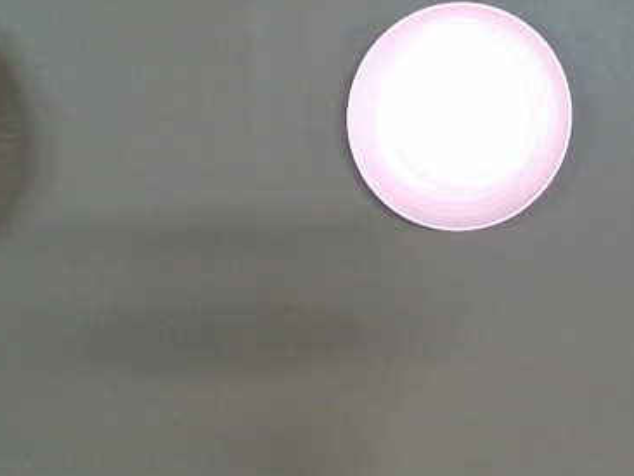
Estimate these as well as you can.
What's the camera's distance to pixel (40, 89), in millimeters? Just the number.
654
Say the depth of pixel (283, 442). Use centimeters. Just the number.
68.9
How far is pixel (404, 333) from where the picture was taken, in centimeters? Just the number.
65.0
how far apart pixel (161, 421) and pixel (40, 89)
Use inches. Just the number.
13.5
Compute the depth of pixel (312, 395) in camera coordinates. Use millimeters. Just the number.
675
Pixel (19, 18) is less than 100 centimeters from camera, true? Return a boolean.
True
